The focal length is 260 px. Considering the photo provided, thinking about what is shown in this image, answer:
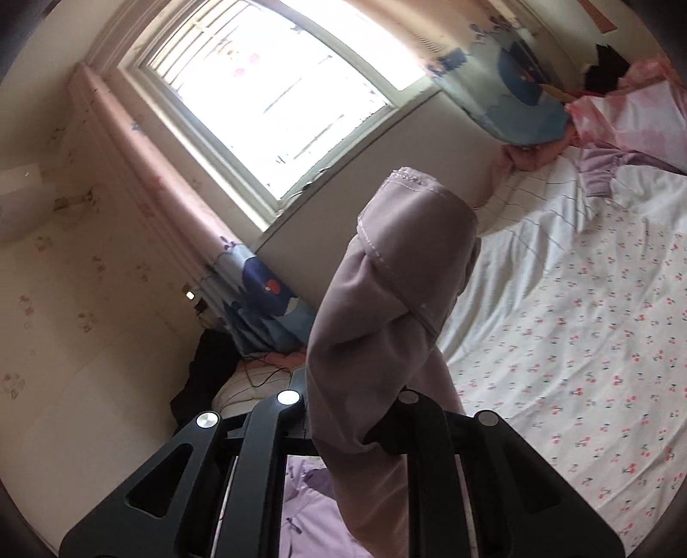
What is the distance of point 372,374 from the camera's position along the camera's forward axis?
0.068m

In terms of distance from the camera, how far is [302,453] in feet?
0.216

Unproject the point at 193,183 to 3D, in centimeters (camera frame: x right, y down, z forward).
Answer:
(-59.7, -38.1, 88.9)

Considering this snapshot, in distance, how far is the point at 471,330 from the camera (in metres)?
0.487

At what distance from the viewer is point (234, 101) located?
902 millimetres

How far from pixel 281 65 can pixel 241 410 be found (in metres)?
1.346

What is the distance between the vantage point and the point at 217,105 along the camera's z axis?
912mm

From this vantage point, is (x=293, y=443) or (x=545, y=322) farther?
(x=545, y=322)

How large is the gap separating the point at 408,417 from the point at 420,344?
23 millimetres

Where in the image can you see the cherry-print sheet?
(580,365)

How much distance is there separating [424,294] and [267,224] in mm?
1034

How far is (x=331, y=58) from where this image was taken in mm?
787

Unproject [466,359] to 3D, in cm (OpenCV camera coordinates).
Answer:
(23.8, 15.3, 45.0)

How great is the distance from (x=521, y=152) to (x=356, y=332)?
918mm

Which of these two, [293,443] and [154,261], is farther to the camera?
[154,261]

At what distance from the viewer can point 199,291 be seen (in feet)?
2.938

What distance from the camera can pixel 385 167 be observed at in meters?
0.818

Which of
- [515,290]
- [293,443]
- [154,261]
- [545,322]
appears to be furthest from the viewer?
[154,261]
